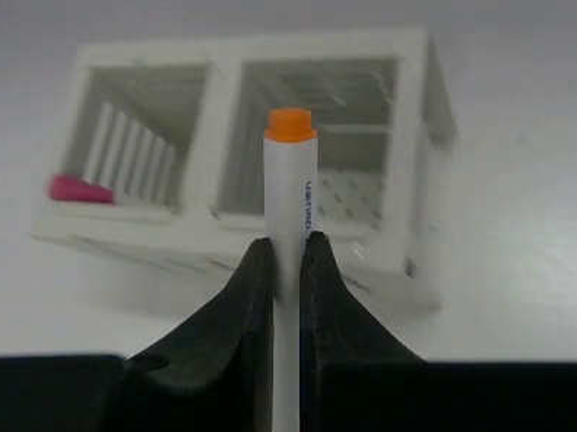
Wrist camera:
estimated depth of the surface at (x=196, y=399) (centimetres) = 4
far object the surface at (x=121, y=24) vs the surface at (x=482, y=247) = surface at (x=121, y=24)
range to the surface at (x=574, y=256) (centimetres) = 31
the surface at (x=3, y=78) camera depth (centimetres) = 52
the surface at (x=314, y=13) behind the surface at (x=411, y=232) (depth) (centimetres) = 20
